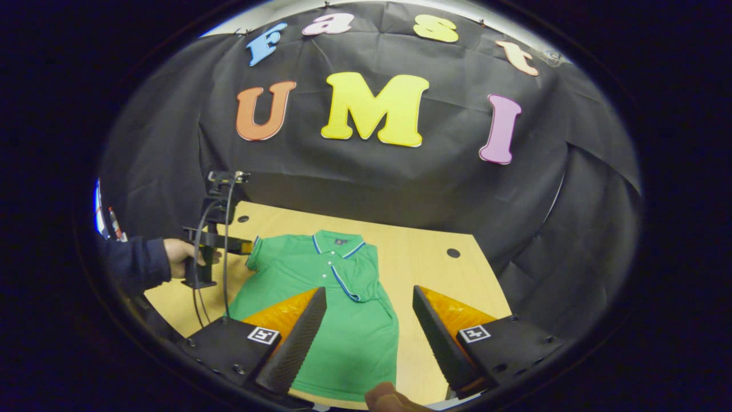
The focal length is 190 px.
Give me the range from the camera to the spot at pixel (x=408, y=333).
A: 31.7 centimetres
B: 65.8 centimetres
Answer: A
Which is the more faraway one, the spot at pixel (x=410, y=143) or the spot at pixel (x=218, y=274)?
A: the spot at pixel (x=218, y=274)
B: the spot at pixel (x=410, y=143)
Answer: B
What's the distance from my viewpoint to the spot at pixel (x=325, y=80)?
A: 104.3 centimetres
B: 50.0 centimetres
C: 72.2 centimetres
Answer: B
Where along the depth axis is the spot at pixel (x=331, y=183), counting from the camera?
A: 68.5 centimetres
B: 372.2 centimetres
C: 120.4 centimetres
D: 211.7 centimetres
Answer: A
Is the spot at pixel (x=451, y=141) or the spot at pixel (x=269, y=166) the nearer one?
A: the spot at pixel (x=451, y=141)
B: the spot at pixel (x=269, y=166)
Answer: A
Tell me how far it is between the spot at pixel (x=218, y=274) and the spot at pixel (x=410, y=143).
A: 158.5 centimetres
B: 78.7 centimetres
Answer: B
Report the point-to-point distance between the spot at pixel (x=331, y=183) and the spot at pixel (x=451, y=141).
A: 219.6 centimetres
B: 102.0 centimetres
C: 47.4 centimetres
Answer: C
